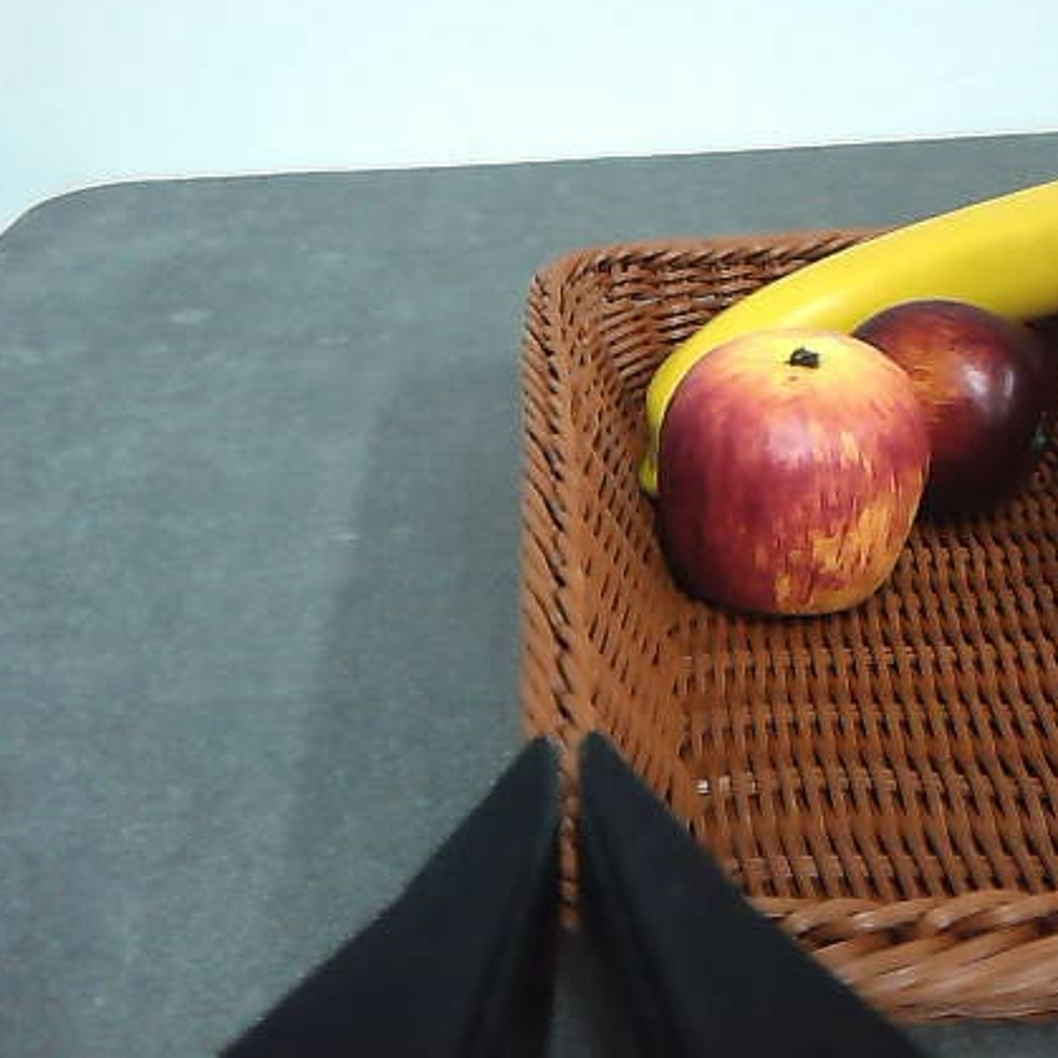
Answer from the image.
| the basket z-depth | 26.5 cm. |
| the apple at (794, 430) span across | 6.7 cm. |
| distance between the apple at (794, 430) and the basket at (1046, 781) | 9.9 cm. |
